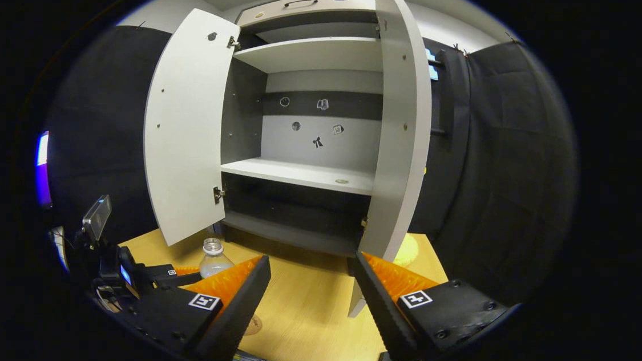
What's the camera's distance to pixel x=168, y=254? I'd estimate 45.3 cm.
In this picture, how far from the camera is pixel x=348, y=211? Close to 73.2 cm.
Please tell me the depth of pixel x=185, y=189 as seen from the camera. I'd estimate 39.3 cm.
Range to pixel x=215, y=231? Pixel x=215, y=231 sits about 63.7 cm away.
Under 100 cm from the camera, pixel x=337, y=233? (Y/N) Y
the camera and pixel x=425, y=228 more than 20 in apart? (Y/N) Y
